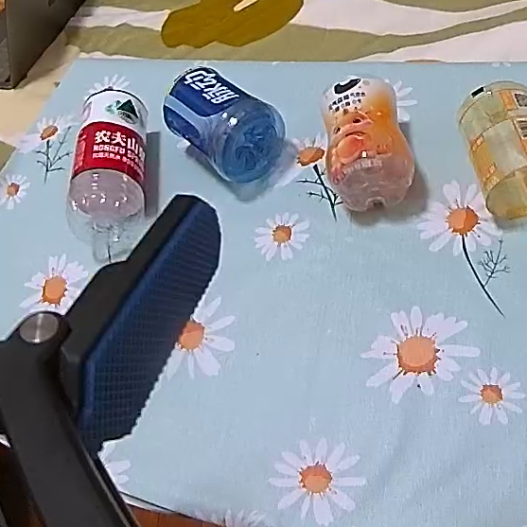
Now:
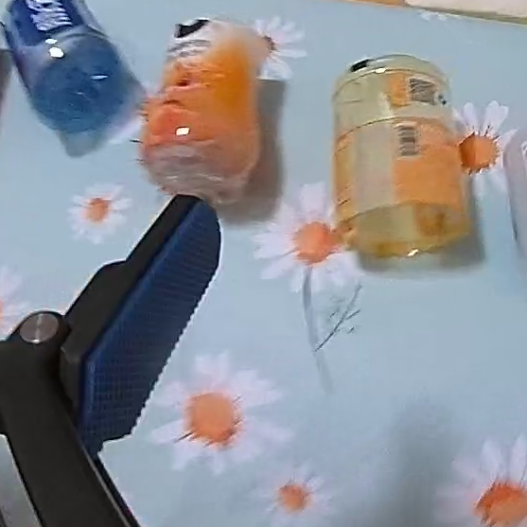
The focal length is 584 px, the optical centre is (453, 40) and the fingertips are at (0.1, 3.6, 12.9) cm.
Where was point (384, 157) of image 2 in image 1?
[513, 141]
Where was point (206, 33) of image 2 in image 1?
[360, 87]
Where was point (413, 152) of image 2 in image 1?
out of view
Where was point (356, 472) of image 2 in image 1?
out of view
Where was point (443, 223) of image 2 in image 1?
out of view
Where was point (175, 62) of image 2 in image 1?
[342, 110]
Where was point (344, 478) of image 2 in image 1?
[524, 370]
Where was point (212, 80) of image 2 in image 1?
[375, 117]
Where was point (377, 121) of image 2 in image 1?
[501, 121]
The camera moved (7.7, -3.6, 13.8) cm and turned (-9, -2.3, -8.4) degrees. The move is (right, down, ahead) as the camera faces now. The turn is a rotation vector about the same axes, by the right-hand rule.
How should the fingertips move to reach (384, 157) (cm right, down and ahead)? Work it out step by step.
Same point in image 1: (513, 141)
Lens distortion: small
Without the rotation = (513, 141) rotated by (9, 2.3, 8.4) degrees = (527, 58)
Parallax in x = 527 − 384 = 143 px
Pixels from centre = 527 − 453 = 74 px
Depth = (focal length × move right − pixels from centre × move ahead) / parallax = (584 × 7.7 − 74 × 13.8) / 143 = (4496.8 − 1021.2) / 143 = 3475.6 / 143 = 24.3 cm
Right of the camera = (x − centre x) × depth / focal length = (384 − 453) × 24.3 / 584 = -2.9 cm
Down from the camera = (y − centre y) × depth / focal length = (157 − 40) × 24.3 / 584 = 4.9 cm
From the fingertips = (right, down, depth) − fingertips = (-2.9, 4.9, 24.3) − (0.1, 3.6, 12.9) = (-3.0, 1.3, 11.4) cm
Between the fingers? no
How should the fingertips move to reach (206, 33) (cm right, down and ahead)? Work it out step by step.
Same point in image 1: (360, 87)
Lens distortion: too large to triangulate
Estimated depth ≈ 28.0 cm
Right of the camera ≈ -12.6 cm
Down from the camera ≈ -0.3 cm
From the fingertips = (right, down, depth) − fingertips = (-12.6, -0.3, 28.0) − (0.1, 3.6, 12.9) = (-12.7, -3.9, 15.1) cm
Between the fingers? no
